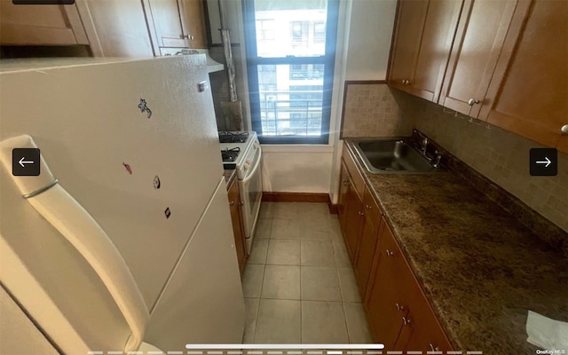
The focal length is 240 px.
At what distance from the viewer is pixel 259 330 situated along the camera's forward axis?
1624 mm

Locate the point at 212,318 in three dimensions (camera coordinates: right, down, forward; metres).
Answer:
(-0.29, 0.58, 1.00)

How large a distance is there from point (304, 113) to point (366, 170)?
3.72 ft

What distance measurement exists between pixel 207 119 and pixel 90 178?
598 mm

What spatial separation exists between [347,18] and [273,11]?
666mm

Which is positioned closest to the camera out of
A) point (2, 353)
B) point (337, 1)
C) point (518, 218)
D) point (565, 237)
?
point (2, 353)

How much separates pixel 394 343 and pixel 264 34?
8.26 ft

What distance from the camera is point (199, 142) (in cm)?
88

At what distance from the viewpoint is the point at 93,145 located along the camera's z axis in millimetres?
430

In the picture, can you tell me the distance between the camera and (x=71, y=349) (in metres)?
0.40

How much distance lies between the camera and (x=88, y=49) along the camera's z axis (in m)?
0.81

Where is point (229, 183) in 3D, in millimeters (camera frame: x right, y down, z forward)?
(-351, 37, 1573)

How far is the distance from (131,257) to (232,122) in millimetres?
2153

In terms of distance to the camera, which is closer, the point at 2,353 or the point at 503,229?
the point at 2,353

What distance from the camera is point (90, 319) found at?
411 millimetres

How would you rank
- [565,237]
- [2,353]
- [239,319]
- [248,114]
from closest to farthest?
[2,353] < [565,237] < [239,319] < [248,114]

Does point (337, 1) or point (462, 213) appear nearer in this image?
point (462, 213)

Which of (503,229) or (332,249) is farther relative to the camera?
(332,249)

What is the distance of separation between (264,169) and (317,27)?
58.6 inches

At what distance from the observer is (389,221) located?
1.24 metres

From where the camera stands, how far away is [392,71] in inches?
78.1

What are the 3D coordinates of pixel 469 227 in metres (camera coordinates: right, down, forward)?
(0.86, 0.23, 1.14)

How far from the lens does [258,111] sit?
258 centimetres
